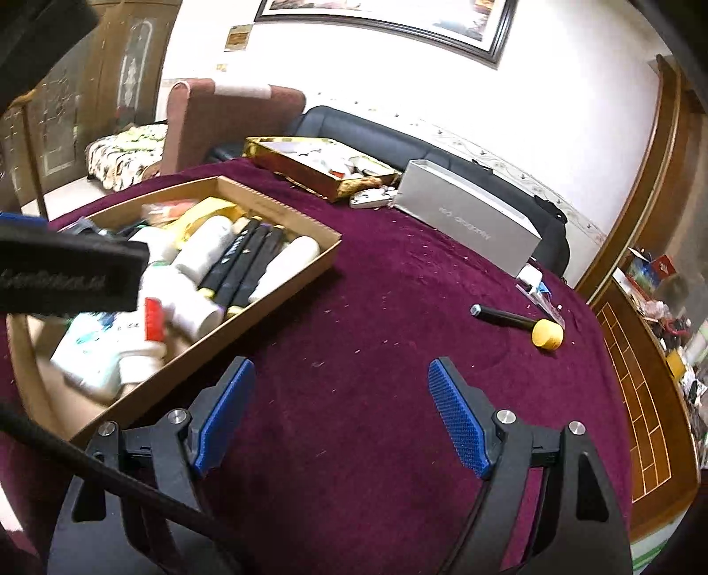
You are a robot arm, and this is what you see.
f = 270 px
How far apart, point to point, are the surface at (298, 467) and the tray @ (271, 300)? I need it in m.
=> 0.12
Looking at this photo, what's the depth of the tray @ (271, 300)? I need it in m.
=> 0.20
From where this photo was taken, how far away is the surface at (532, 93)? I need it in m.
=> 0.99
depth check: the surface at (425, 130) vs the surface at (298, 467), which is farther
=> surface at (425, 130)
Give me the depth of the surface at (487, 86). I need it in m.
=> 1.10
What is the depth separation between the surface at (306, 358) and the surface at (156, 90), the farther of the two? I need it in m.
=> 1.70
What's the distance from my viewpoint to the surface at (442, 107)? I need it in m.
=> 1.30
